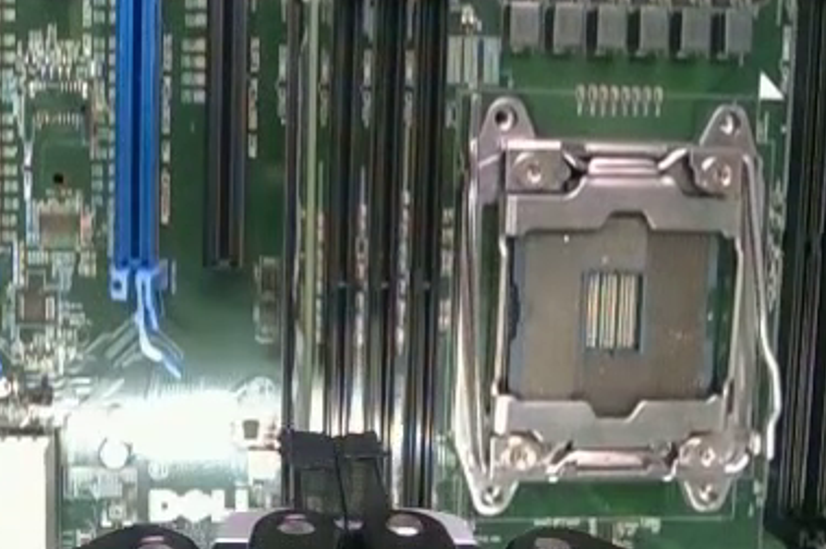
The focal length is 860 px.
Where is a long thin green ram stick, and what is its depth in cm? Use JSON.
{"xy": [304, 203], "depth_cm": 20.8}
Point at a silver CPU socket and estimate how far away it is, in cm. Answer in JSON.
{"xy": [622, 312], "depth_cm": 21.2}
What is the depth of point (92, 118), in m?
0.205
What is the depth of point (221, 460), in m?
0.213
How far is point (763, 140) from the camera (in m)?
0.214
